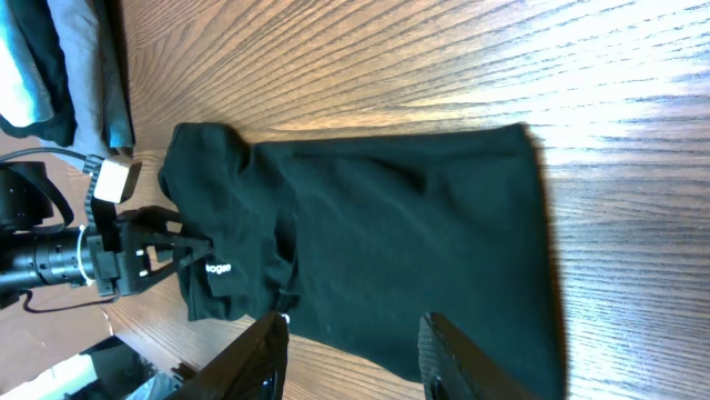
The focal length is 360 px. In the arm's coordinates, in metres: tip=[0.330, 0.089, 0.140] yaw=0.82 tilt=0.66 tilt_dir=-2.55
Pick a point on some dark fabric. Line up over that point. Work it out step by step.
Dark fabric: pixel (388, 227)
Spot straight below the gripper: (506, 203)
Gap right in the picture ≈ -0.076 m
Gap up in the picture ≈ -0.033 m
Picture right, in the arm's axes = (cos(yaw), sin(yaw)) = (cos(0.82), sin(0.82)) = (0.682, 0.731)
Picture up, in the arm's axes = (-sin(yaw), cos(yaw)) = (-0.731, 0.682)
Move = gap right × picture right + gap up × picture up = -0.076 × (0.682, 0.731) + (-0.033) × (-0.731, 0.682) = (-0.028, -0.078) m
Goal = tip + move = (0.330, 0.089) + (-0.028, -0.078) = (0.302, 0.011) m
Distance to move = √((-0.028)² + (-0.078)²) = 0.083 m
Lined up to begin with (within 0.02 m)? 0.083 ≥ 0.02, so no
